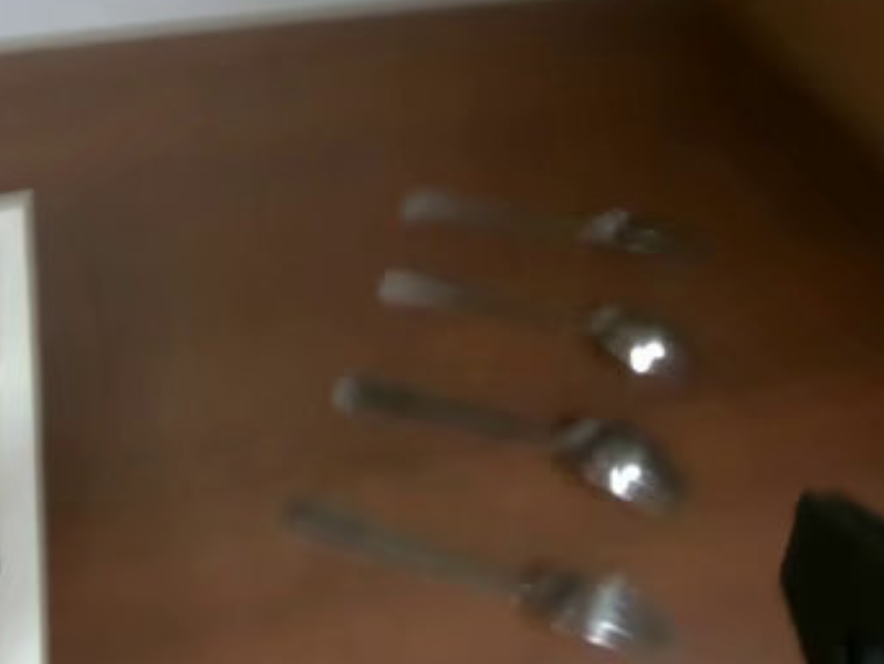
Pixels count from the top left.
(1) Where's the spoon at pixel (588, 608) relative to the claw, left or right?
Solution: right
(2) Where's the utensil at pixel (634, 339) relative to the claw, left or right?
Solution: right
(3) To have my jaws aim straight at the spoon at pixel (588, 608), which way in my camera view: up or down?
Solution: down
(4) Tell me the along-axis distance from the gripper's tips to the utensil at pixel (634, 339). Answer in m.
Solution: 0.345m
